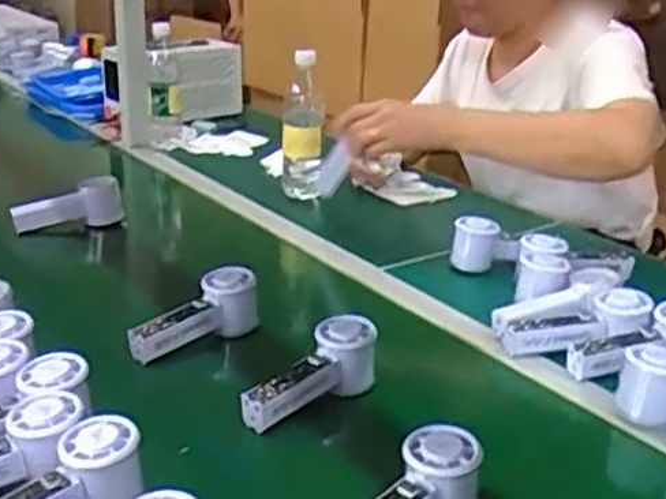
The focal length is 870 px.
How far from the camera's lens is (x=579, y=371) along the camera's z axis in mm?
872

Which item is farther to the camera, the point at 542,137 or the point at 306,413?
the point at 542,137

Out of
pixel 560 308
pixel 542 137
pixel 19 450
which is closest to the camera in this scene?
pixel 19 450

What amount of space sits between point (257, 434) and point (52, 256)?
64.2 cm

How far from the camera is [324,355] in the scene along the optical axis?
31.86 inches

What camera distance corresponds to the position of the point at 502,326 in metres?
0.93

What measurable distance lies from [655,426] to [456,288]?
0.40 m

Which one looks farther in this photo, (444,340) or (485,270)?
(444,340)

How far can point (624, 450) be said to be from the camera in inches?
32.27

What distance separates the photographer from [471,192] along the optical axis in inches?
58.29

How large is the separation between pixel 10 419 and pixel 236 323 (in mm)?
312

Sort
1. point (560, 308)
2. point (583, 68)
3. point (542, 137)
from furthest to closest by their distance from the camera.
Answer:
point (583, 68)
point (542, 137)
point (560, 308)

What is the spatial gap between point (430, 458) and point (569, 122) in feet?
1.98

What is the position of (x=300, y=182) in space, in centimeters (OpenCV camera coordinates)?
(-5.1, -10.7, 138.2)

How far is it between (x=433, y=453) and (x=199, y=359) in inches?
13.32

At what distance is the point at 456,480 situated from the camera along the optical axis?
0.63 meters

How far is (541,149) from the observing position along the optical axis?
110.4cm

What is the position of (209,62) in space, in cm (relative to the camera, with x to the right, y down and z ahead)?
(-25.6, -38.9, 179.6)

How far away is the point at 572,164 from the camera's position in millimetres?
1113

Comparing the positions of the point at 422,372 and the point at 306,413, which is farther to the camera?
the point at 422,372

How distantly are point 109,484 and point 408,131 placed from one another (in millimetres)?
683

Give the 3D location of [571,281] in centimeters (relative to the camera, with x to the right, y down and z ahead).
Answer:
(26.7, 3.6, 98.0)

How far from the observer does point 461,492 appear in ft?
2.10
